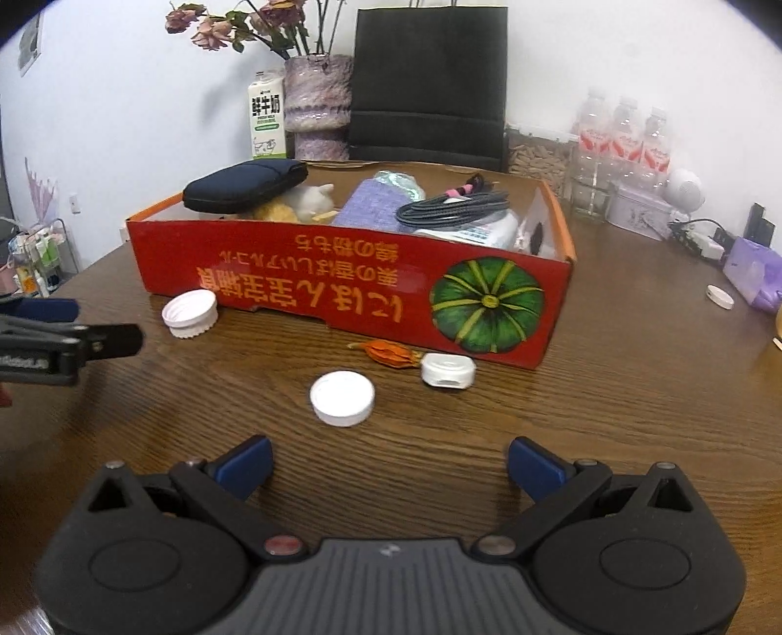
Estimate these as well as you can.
Carrying the small white cap at (x=343, y=395) to the box at (x=473, y=301) means a horizontal move to the right in the frame.
From the small white cap at (x=343, y=395), the spot where the smaller white cap at (x=441, y=371) is lies, in the camera's frame, 5 centimetres to the right, 1 centimetre up and 1 centimetre forward.
The displacement taking the box at (x=473, y=301) to the orange dried husk at (x=389, y=353), expressed in the camera's left/right, up/down and forward/back, is 4 centimetres to the left, 3 centimetres down and 2 centimetres forward.
